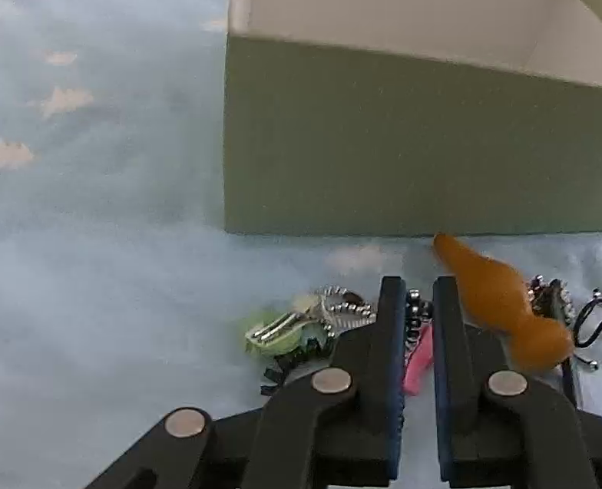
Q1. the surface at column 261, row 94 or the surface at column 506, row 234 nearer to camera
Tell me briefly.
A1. Going with the surface at column 261, row 94.

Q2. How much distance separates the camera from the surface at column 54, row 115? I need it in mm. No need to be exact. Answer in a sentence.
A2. The depth is 253 millimetres.

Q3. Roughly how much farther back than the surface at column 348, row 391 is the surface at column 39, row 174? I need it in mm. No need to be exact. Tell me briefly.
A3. Close to 149 millimetres.

